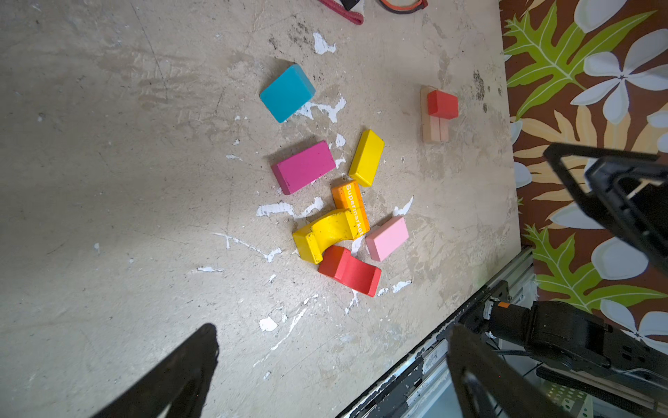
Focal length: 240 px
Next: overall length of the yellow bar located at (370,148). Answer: 2.4 in.
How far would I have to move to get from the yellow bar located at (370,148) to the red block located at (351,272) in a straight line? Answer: 5.3 in.
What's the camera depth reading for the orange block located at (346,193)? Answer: 10.1 in.
